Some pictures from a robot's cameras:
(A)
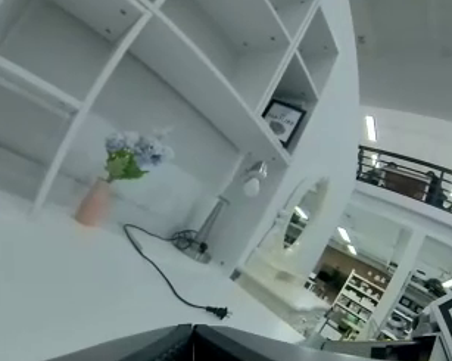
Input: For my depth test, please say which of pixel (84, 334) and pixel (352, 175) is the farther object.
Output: Pixel (352, 175).
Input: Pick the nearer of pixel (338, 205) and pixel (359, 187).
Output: Pixel (338, 205).
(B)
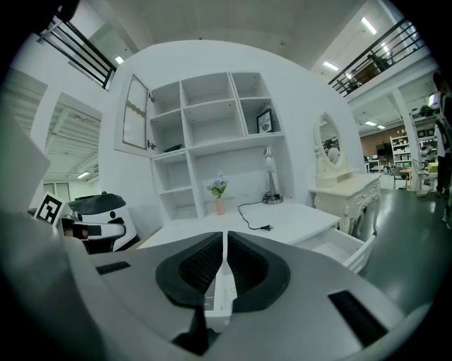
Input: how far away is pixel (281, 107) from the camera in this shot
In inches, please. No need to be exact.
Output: 36 inches.
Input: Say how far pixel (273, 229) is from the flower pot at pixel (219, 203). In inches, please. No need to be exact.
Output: 17 inches.
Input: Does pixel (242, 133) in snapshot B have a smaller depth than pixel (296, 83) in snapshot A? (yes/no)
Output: Yes.
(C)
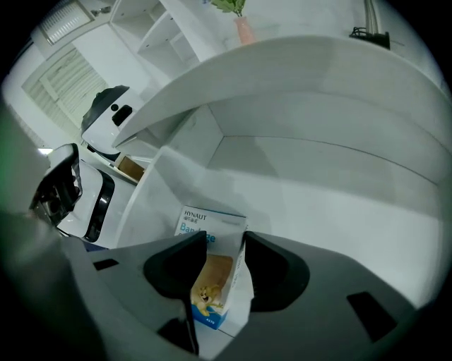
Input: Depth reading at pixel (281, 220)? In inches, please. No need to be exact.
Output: 4 inches.
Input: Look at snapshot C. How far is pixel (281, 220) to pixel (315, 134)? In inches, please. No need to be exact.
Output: 5 inches.
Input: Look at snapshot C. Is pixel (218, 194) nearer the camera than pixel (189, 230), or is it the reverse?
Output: Pixel (189, 230).
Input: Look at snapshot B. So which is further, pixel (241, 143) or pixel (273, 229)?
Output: Pixel (241, 143).
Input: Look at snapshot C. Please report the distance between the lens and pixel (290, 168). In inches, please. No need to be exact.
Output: 5 inches.
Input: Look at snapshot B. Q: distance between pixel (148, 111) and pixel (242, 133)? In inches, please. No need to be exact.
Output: 30 inches.
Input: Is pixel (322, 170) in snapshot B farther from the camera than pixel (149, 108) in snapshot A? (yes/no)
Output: Yes.
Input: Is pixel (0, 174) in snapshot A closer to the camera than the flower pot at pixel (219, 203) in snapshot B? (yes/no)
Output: Yes.
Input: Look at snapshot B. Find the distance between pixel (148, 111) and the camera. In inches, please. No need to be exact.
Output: 25 inches.
